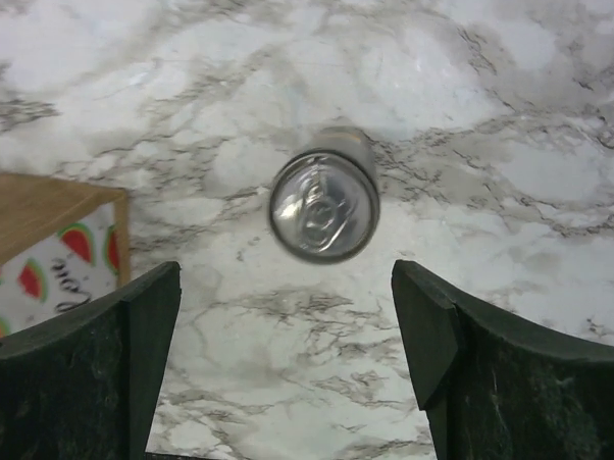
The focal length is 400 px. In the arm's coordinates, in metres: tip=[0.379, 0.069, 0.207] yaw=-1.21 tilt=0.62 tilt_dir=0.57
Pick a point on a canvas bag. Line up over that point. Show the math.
Canvas bag: at (52, 236)
Going straight down, the gripper lands at: (302, 228)
Error right in the image ≈ -0.194 m
Error up in the image ≈ -0.035 m
Image right, in the arm's axes = (cos(yaw), sin(yaw)) = (cos(-1.21), sin(-1.21)) = (0.353, -0.936)
Image up, in the arm's axes = (-sin(yaw), cos(yaw)) = (0.936, 0.353)
Move = error right * image right + error up * image up = -0.194 * (0.353, -0.936) + (-0.035) * (0.936, 0.353) = (-0.101, 0.169) m
Target = tip + move = (0.379, 0.069) + (-0.101, 0.169) = (0.278, 0.238) m
Distance to move = sqrt((-0.101)^2 + 0.169^2) = 0.197 m
Lined up before the move (within 0.02 m)? 0.197 >= 0.02, so no
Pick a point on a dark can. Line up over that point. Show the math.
Dark can: at (324, 199)
Going straight down, the gripper lands at: (302, 228)
Error right in the image ≈ 0.011 m
Error up in the image ≈ 0.015 m
Image right, in the arm's axes = (cos(yaw), sin(yaw)) = (cos(-1.21), sin(-1.21)) = (0.353, -0.936)
Image up, in the arm's axes = (-sin(yaw), cos(yaw)) = (0.936, 0.353)
Move = error right * image right + error up * image up = 0.011 * (0.353, -0.936) + 0.015 * (0.936, 0.353) = (0.018, -0.005) m
Target = tip + move = (0.379, 0.069) + (0.018, -0.005) = (0.397, 0.064) m
Distance to move = sqrt(0.018^2 + (-0.005)^2) = 0.019 m
Lined up before the move (within 0.02 m)? 0.019 < 0.02, so yes
